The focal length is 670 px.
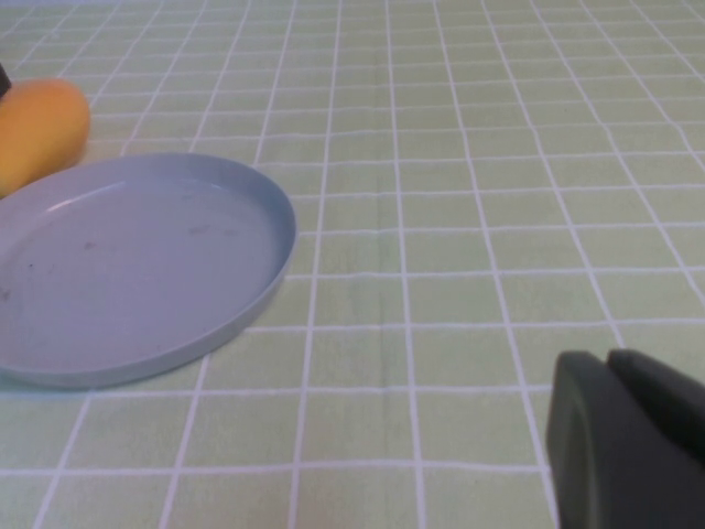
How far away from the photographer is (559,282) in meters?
0.35

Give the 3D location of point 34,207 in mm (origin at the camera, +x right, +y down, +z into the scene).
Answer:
(-191, -43, 408)

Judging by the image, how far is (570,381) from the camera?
10.5cm

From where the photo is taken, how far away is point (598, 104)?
497 mm

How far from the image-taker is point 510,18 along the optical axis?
0.63 metres

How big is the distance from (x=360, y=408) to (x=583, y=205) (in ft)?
0.65

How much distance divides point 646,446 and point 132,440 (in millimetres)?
246

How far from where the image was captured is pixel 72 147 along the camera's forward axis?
1.494 ft

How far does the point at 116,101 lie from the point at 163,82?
0.152 ft

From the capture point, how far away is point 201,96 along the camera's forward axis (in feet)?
1.78

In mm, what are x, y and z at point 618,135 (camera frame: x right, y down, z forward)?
(184, -98, 461)

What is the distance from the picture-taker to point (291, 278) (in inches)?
14.33

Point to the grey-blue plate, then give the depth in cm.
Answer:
(131, 266), 37.3 cm

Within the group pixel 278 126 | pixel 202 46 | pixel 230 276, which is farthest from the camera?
pixel 202 46

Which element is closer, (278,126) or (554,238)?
(554,238)

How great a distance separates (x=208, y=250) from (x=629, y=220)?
9.54 inches

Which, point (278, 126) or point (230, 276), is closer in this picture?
point (230, 276)

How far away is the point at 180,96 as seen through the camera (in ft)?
1.79
